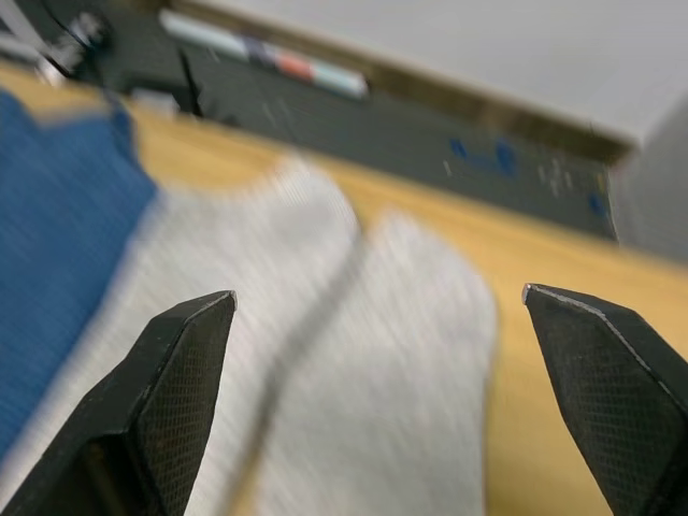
[request] Give me the depth of the grey socks at [344, 355].
[A] 19.3 cm
[B] 29.1 cm
[reply] A
[request] From the grey socks at [344, 355], how far is pixel [284, 419]?
[A] 3.8 cm
[B] 0.8 cm
[C] 1.7 cm
[reply] A
[request] the camera and pixel [416, 401] less than 10 cm apart?
[A] Yes
[B] No
[reply] B
[request] Is pixel [284, 419] nearer than 40 cm to the camera or not?
[A] No
[B] Yes
[reply] B
